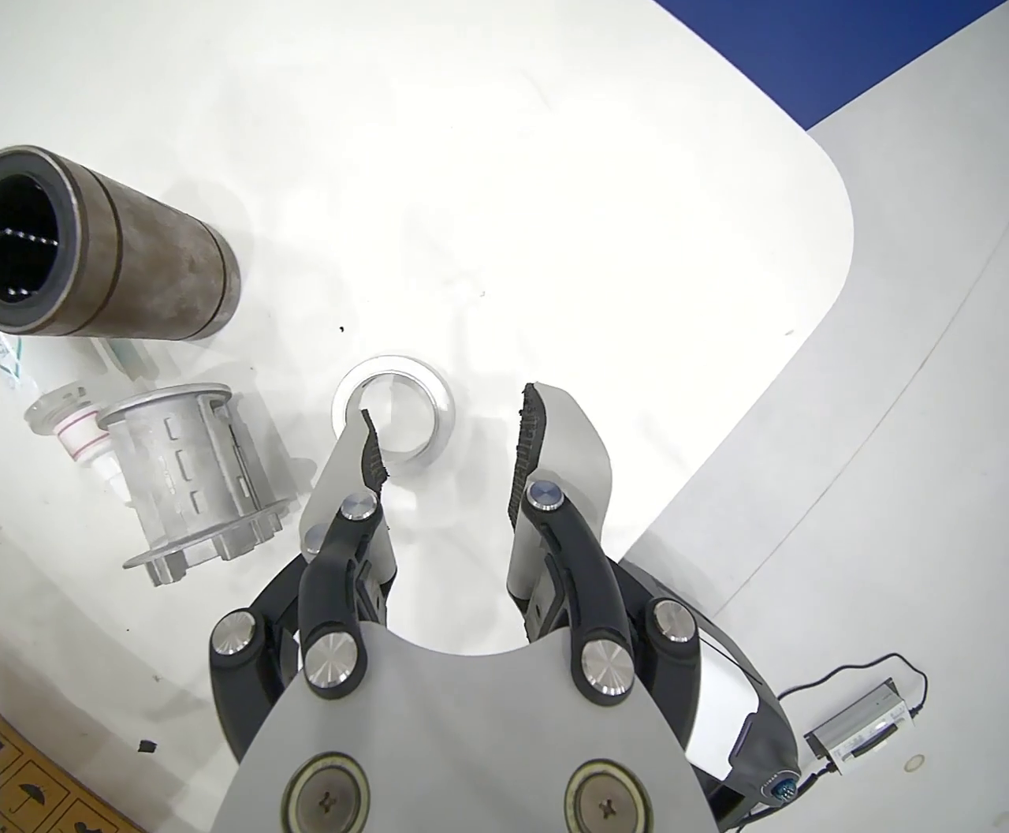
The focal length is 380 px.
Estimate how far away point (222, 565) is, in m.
0.177
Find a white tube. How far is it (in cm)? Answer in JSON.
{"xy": [75, 427], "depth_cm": 13.7}
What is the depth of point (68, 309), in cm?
9.7
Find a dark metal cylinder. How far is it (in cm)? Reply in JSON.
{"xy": [119, 253], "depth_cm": 10.3}
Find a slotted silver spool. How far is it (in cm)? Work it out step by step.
Pixel: (190, 482)
Edges: (149, 392), (213, 558)
Size in the image = sqrt((213 - 149)^2 + (558 - 392)^2) = 178 px
True size: about 6.1 cm
Distance from the camera = focal length * true size / size in the image = 380 * 6.1 / 178 = 13.0 cm
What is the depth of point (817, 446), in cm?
80.1
